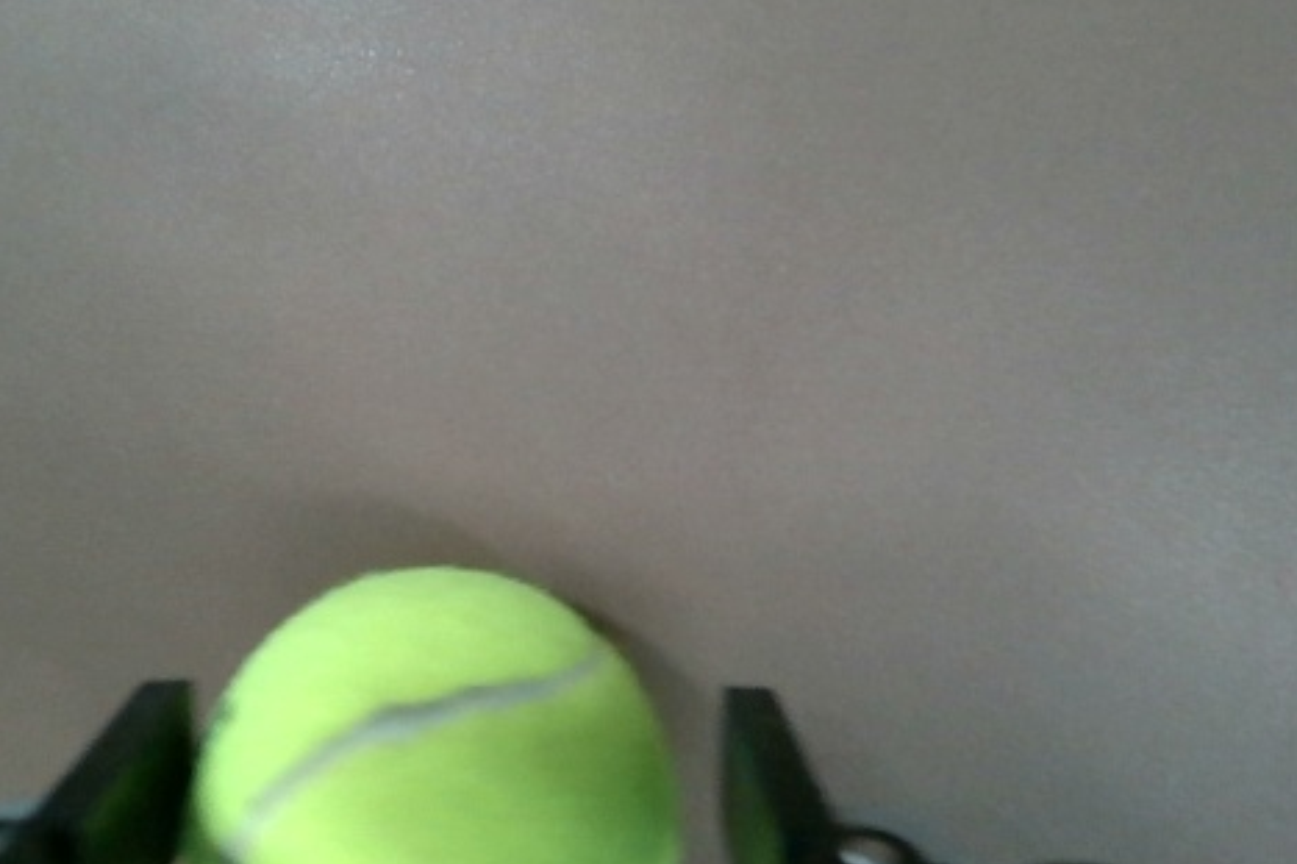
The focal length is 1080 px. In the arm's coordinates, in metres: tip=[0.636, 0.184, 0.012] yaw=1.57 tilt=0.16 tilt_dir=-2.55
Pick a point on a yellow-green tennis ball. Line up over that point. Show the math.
Yellow-green tennis ball: at (434, 809)
Going straight down, the gripper lands at: (466, 726)
Offset right in the picture ≈ 0.002 m
Offset up in the picture ≈ 0.003 m
Picture right, in the arm's axes = (cos(yaw), sin(yaw)) = (cos(1.57), sin(1.57)) = (0.001, 1.000)
Picture up, in the arm's axes = (-sin(yaw), cos(yaw)) = (-1.000, 0.001)
Move = offset right × picture right + offset up × picture up = 0.002 × (0.001, 1.000) + 0.003 × (-1.000, 0.001) = (-0.003, 0.002) m
New position = tip + move = (0.636, 0.184) + (-0.003, 0.002) = (0.633, 0.186) m
Distance to move = √((-0.003)² + 0.002²) = 0.004 m
Lined up before the move (within 0.02 m)? 0.004 < 0.02, so yes
